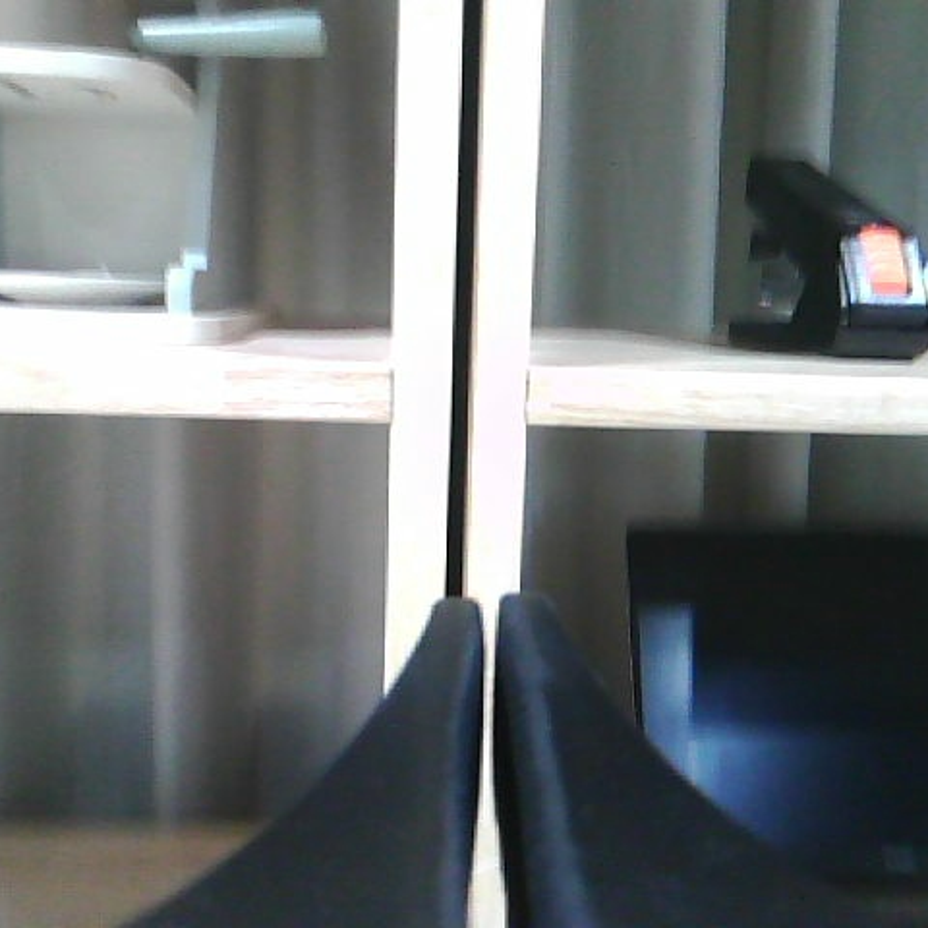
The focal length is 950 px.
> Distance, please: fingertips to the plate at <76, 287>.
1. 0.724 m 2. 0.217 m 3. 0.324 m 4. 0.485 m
3
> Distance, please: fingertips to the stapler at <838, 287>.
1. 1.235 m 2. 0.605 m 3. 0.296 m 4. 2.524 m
3
